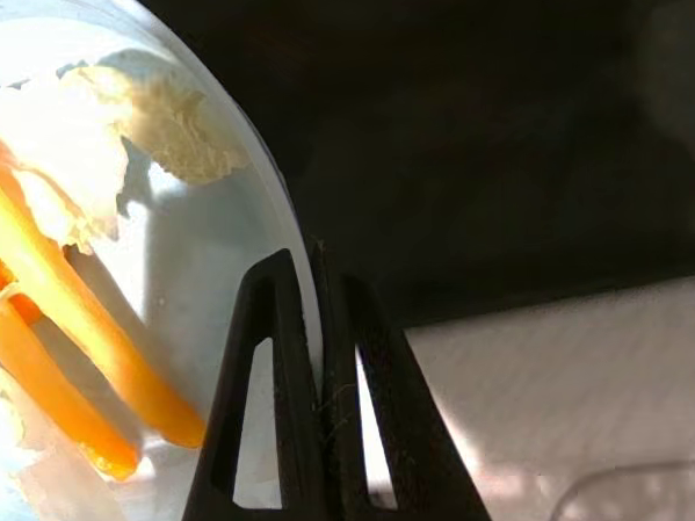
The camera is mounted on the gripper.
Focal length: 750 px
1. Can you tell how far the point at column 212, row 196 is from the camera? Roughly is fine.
0.14 metres.
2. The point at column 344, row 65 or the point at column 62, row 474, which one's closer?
The point at column 62, row 474.
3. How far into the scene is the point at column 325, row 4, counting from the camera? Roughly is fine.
0.21 metres.
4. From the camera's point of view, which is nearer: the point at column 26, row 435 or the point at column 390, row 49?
The point at column 26, row 435.
